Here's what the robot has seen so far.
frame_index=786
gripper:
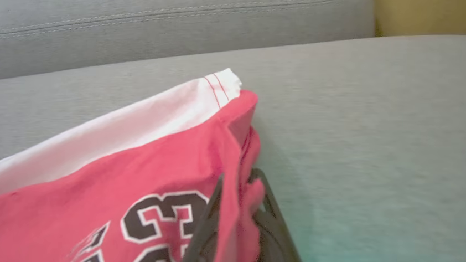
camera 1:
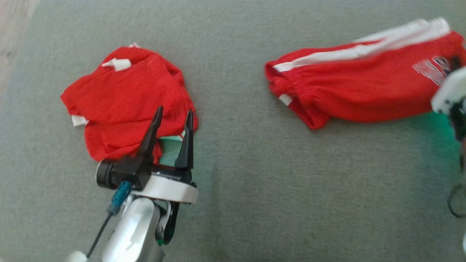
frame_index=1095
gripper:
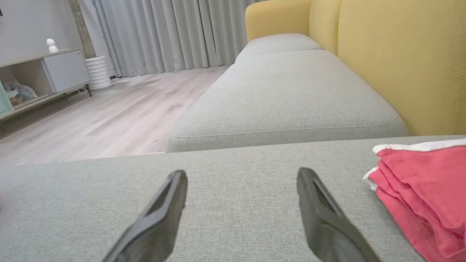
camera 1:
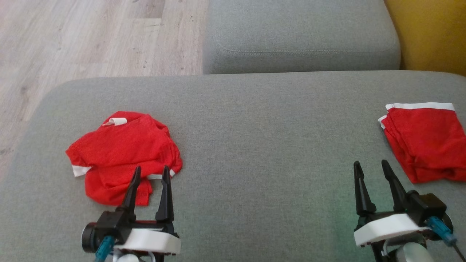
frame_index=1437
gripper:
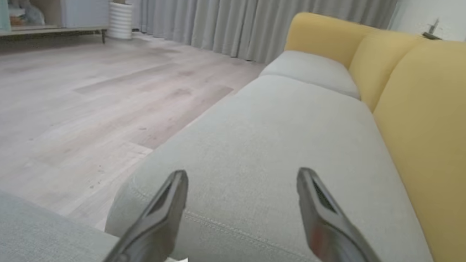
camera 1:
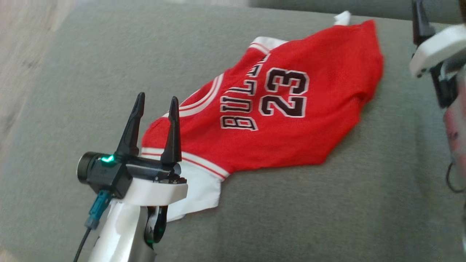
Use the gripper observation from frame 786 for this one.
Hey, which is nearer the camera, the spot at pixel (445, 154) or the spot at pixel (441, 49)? The spot at pixel (445, 154) is nearer.
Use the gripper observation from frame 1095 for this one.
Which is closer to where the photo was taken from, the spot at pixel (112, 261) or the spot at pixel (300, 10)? The spot at pixel (112, 261).
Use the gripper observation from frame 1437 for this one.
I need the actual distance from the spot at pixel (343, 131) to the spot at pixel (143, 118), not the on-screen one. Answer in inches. About 39.6 inches apart.
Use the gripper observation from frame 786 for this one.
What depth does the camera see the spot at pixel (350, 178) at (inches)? 5.5 inches from the camera.
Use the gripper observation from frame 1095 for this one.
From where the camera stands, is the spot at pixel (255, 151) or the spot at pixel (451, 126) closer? Looks like the spot at pixel (255, 151).
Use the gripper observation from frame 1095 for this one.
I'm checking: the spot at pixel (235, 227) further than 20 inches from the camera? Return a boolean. false
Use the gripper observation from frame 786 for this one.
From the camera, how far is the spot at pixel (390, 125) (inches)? Somewhere near 6.4 inches.
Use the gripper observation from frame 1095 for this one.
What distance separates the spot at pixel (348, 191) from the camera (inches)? 11.1 inches, roughly.
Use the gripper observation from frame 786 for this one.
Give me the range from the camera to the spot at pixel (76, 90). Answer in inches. It's about 7.8 inches away.
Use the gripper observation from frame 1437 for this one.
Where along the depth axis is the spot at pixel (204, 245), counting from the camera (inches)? The spot at pixel (204, 245) sits about 15.9 inches away.
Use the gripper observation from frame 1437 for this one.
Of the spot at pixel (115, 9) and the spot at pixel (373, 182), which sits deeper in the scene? The spot at pixel (115, 9), I'd say.
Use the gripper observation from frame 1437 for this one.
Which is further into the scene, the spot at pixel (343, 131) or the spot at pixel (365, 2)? The spot at pixel (365, 2).
